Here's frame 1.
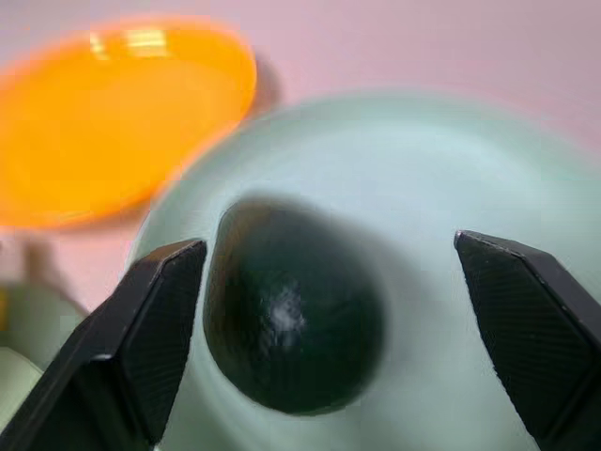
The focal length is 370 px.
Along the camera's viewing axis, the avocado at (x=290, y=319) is 9.0 cm out.
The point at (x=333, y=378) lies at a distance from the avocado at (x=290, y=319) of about 1.8 cm.
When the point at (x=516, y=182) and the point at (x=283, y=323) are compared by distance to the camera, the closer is the point at (x=283, y=323).
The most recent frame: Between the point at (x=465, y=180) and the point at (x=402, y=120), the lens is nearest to the point at (x=465, y=180).
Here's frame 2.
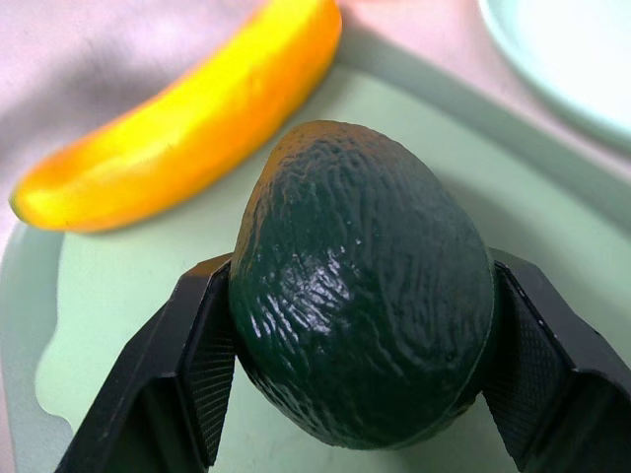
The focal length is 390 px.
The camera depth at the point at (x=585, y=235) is 10.5 cm.
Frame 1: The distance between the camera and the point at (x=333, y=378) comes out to 9.1 cm.
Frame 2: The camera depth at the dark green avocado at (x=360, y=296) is 6.0 cm.
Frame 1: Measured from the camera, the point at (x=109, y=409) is 6.0 cm away.
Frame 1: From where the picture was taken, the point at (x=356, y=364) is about 9.5 cm away.
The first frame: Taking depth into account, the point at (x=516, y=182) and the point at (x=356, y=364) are 10.6 cm apart.
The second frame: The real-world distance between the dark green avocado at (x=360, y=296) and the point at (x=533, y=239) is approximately 7.5 cm.
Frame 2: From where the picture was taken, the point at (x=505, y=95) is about 13.1 cm away.
